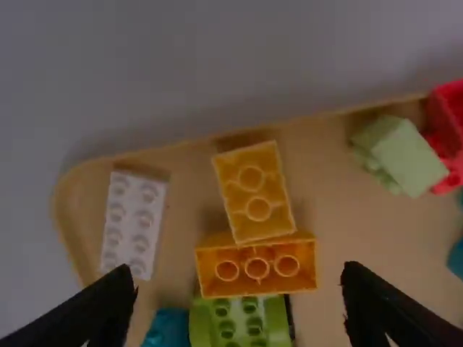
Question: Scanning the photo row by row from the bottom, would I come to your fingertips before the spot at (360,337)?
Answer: no

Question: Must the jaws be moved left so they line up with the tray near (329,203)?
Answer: no

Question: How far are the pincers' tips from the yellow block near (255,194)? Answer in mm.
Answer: 54 millimeters

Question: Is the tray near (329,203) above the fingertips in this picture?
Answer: yes

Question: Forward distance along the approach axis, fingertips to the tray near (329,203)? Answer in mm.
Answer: 72 millimeters

